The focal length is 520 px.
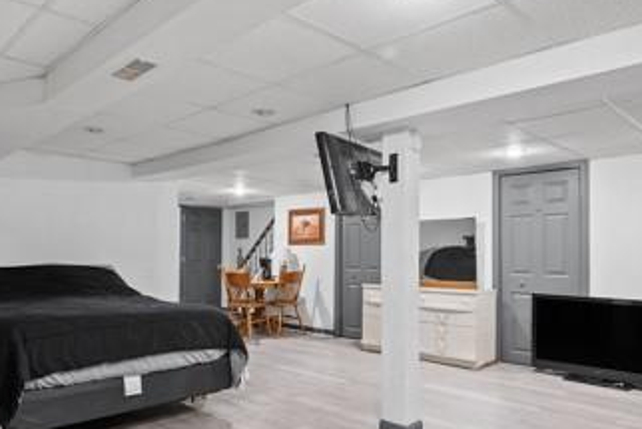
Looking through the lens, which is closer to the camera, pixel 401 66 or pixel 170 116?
pixel 401 66

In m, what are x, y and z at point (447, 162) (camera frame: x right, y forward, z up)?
(1.32, 5.69, 0.52)

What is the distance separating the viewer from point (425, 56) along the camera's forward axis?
9.72ft

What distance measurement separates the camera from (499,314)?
19.6ft

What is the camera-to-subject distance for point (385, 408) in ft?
10.9

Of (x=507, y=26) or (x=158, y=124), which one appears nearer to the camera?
(x=507, y=26)

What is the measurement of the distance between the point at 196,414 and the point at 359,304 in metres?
3.90

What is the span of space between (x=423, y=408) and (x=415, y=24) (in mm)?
2826

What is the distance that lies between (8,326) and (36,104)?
136 cm

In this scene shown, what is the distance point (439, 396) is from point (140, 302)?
2.70 meters

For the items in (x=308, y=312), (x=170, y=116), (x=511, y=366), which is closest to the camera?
(x=170, y=116)

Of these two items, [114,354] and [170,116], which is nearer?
[114,354]

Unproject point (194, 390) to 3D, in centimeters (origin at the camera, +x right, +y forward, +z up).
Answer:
(-93, 362, -129)

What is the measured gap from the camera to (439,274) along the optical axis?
6.52m

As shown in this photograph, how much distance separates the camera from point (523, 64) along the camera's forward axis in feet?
9.77

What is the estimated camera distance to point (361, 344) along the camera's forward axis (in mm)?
6631

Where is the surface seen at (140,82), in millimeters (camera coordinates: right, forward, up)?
(-973, 2820, 690)

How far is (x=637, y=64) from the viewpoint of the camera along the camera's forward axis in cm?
264

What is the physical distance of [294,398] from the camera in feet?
13.7

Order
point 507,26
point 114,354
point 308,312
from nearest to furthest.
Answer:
1. point 507,26
2. point 114,354
3. point 308,312

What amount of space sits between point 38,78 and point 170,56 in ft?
4.15

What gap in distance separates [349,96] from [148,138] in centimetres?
209

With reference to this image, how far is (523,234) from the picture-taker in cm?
592
